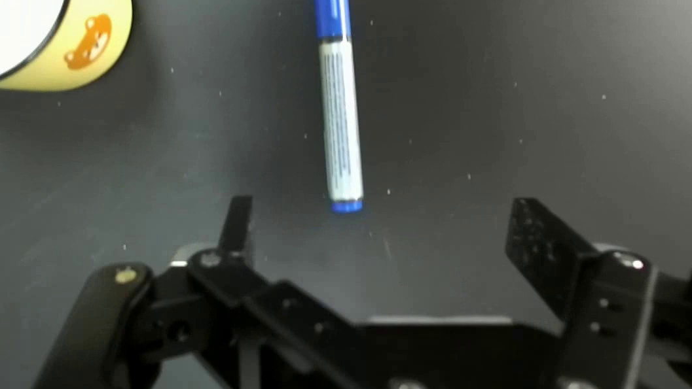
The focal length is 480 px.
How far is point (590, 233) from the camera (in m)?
0.27
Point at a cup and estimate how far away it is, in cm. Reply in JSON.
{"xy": [2, 4], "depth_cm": 17.4}
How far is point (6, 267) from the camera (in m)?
0.27
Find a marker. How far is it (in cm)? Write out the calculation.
Position in the image: (343, 163)
Opposite edges: (322, 90), (354, 88)
Apparent size = sqrt((354 - 322)^2 + (90 - 88)^2) = 32 px
Physical size ≈ 1.7 cm
Distance from the camera = focal length * physical size / apparent size = 480 * 1.7 / 32 = 25.5 cm
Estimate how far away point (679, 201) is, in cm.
27.0
